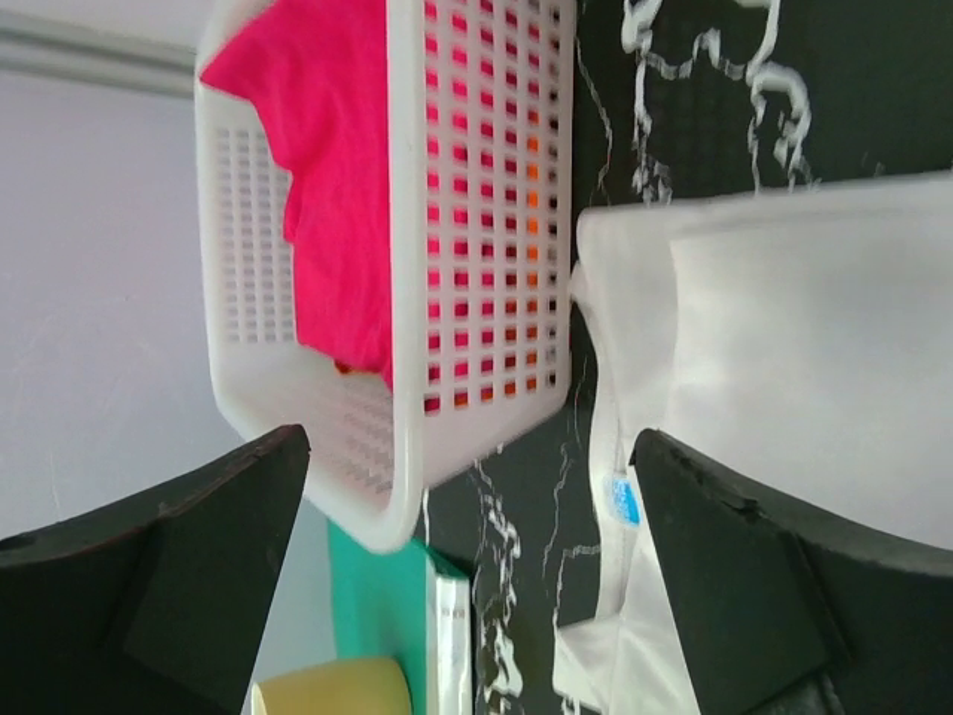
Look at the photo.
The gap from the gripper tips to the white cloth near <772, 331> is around 0.103m.
